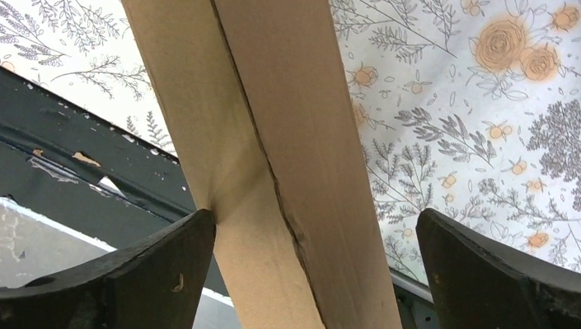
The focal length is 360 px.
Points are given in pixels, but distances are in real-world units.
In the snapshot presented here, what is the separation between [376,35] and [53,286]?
282 mm

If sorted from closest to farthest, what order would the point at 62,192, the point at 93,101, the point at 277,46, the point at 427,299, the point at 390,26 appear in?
the point at 277,46, the point at 390,26, the point at 93,101, the point at 62,192, the point at 427,299

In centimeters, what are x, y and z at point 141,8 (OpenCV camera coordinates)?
(-5.1, -5.4, 12.7)

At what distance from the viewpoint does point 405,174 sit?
0.34 metres

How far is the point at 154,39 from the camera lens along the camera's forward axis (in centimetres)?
13.0

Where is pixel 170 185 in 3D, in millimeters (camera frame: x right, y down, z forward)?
(-115, 20, 352)

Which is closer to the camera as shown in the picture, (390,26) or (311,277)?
(311,277)

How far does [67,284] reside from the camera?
7.4 centimetres

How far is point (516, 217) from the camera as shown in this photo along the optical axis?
1.147ft

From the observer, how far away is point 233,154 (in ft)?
0.42

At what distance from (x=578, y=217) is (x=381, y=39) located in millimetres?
282

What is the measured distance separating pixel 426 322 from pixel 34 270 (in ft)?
1.42

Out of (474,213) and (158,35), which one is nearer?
(158,35)

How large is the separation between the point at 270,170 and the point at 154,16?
0.07 meters

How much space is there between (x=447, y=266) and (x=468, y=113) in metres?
0.24

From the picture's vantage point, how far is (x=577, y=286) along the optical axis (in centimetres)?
6.2

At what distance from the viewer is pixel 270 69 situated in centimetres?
12.2

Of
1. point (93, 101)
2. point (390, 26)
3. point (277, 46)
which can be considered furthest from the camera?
point (93, 101)

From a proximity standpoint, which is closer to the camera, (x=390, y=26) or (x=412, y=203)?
(x=390, y=26)

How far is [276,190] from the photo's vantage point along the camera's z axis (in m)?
0.12

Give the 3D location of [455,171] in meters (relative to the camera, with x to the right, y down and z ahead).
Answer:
(0.160, 0.007, 0.334)

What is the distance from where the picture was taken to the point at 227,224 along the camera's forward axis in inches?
5.82
